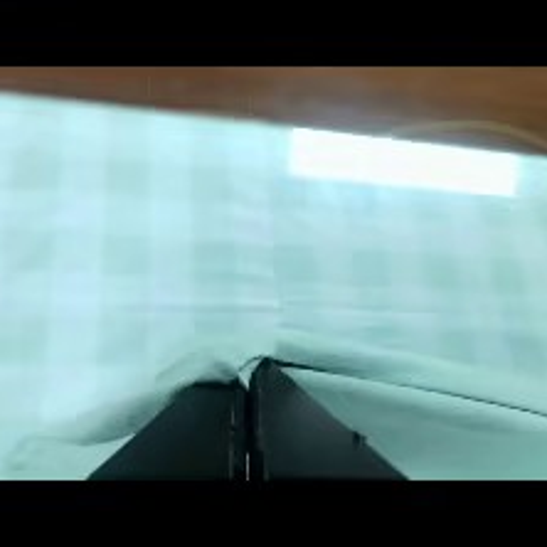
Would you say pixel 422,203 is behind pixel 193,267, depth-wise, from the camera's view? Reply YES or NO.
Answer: YES
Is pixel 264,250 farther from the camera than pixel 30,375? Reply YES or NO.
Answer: YES
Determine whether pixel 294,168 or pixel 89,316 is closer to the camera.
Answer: pixel 89,316
